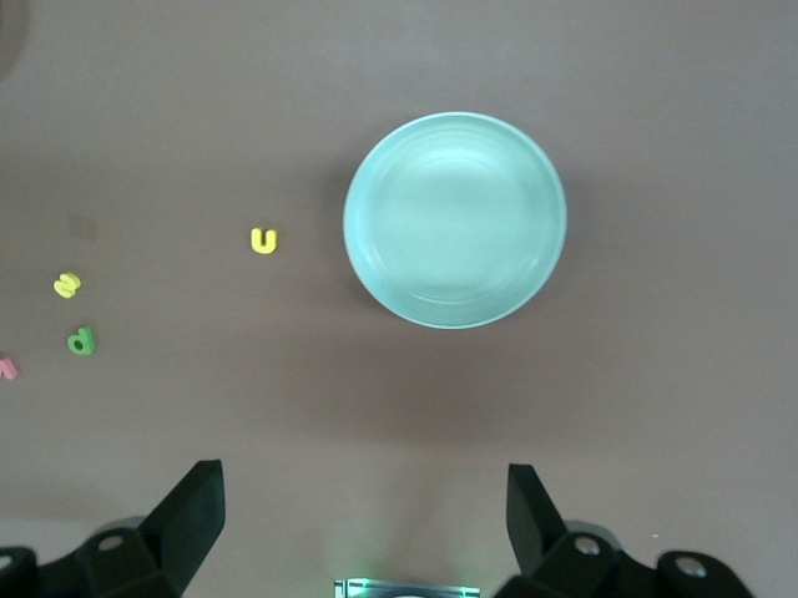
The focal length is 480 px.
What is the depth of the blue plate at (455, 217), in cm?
42.8
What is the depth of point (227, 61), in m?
0.419
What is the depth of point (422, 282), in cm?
47.8
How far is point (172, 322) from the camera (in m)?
0.516
